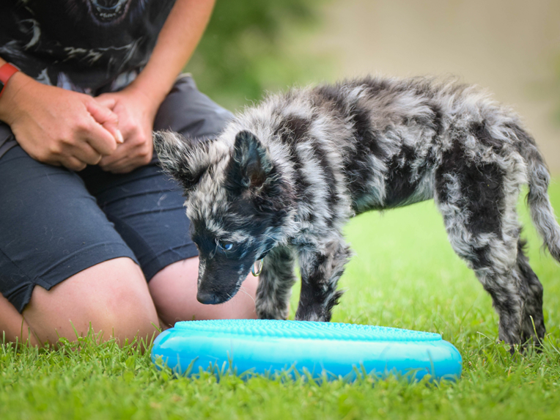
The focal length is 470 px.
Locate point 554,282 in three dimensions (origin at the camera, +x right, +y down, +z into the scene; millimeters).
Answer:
(3025, 800, 5194)

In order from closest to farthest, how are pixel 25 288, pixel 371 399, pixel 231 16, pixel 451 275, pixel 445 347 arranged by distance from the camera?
pixel 371 399, pixel 445 347, pixel 25 288, pixel 451 275, pixel 231 16

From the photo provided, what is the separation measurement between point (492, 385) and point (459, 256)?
99cm

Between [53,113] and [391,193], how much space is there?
6.85ft

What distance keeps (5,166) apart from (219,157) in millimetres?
1241

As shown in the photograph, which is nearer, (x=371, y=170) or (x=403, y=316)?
(x=371, y=170)

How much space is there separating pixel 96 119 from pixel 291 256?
1450 mm

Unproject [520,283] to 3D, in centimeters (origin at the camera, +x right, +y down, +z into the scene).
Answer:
(147, 45, 289)

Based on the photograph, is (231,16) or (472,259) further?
(231,16)

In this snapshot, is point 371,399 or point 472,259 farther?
point 472,259

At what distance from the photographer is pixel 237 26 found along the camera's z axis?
20.9m

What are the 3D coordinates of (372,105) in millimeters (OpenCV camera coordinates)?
(576, -647, 2923)

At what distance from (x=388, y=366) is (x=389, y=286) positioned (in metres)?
3.00

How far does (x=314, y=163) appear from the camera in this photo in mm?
2706

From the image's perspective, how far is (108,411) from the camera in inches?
64.3

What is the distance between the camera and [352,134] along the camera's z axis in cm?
286

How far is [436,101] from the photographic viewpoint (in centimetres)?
295

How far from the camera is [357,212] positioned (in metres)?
3.13

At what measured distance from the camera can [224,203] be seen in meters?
2.59

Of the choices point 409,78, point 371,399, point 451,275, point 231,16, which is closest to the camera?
point 371,399

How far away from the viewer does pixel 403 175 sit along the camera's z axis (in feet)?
9.62

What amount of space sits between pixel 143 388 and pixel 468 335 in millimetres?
2171

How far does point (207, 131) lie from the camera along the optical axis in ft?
11.3
